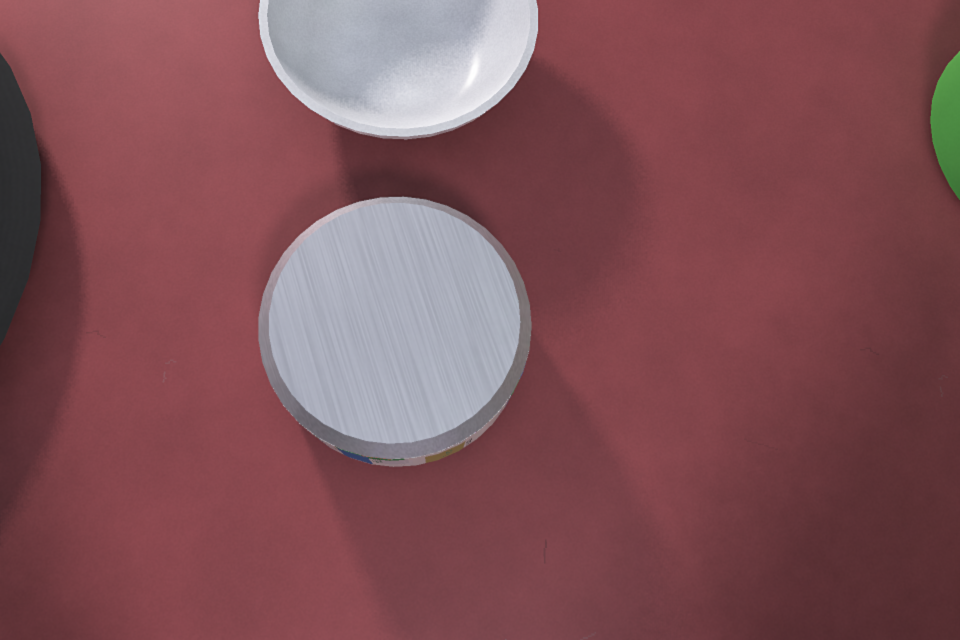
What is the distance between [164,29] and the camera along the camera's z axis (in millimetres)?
295

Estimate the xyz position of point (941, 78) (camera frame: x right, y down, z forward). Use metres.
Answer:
(0.185, -0.097, 0.302)

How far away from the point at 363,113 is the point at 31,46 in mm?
132

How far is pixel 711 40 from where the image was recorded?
30.8cm

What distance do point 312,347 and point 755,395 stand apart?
15.5 centimetres

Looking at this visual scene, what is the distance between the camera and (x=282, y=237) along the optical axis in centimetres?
27.4

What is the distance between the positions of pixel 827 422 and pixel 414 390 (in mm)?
149

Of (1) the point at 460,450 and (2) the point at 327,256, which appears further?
(1) the point at 460,450

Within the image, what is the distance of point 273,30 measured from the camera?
0.267 m

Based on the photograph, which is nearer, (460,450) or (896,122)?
(460,450)

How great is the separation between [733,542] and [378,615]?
0.393ft

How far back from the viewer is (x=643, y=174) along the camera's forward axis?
289mm

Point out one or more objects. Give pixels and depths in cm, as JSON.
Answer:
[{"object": "can", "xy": [395, 330], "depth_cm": 23.1}]

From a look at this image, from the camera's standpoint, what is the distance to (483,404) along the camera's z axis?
226mm

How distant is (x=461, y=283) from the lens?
23.6 cm

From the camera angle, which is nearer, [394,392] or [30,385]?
[394,392]

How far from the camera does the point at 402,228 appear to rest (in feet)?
0.788

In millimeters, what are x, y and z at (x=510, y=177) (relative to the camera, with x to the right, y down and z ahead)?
(12, -54, 286)
